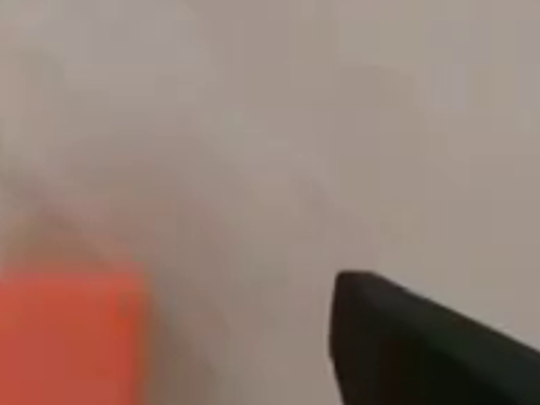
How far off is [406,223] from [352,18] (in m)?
0.038

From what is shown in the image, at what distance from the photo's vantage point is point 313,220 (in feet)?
0.559

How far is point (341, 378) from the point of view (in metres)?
0.112

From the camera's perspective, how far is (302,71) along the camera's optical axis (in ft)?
0.552

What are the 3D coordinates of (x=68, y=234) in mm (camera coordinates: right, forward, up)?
(-37, 163, -6)

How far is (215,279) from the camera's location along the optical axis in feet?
0.551

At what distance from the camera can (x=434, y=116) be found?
0.173 meters

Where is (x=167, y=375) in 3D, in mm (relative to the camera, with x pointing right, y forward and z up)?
(-19, 168, -31)

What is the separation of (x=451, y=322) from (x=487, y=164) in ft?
0.264

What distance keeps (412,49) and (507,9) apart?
0.060 feet

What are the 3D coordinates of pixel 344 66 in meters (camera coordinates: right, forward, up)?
(0.012, 0.169, 0.025)

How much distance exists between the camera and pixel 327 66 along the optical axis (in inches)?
6.65

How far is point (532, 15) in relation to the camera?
0.572 feet

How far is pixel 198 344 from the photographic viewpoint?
16.8 centimetres

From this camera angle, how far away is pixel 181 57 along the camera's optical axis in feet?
0.539
